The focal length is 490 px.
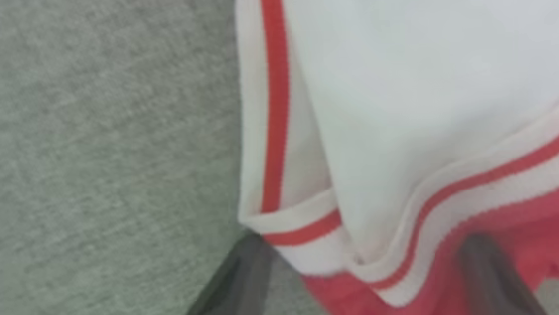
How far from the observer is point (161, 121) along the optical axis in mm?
99

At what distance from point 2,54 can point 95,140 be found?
0.071 ft

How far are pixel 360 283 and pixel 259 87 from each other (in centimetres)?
4.3

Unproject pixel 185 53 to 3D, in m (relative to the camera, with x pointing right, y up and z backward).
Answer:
(-0.017, 0.019, -0.097)

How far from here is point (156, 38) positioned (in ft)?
0.320

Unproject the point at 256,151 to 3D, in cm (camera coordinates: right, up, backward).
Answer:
(-0.4, 0.1, -9.6)

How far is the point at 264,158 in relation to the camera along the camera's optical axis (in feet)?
0.314

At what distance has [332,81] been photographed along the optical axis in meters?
0.092

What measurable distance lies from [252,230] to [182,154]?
0.020 m

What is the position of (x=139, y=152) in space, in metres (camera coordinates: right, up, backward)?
(-0.026, 0.001, -0.100)

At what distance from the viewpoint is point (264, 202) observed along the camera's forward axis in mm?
97

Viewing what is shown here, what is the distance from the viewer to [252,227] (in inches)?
3.86

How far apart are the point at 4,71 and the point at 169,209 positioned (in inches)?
1.48

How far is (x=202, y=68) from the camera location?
0.319 feet

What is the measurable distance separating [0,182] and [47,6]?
34mm

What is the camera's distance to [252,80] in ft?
0.312

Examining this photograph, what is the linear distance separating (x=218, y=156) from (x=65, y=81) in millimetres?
30

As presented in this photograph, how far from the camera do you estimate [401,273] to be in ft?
0.306
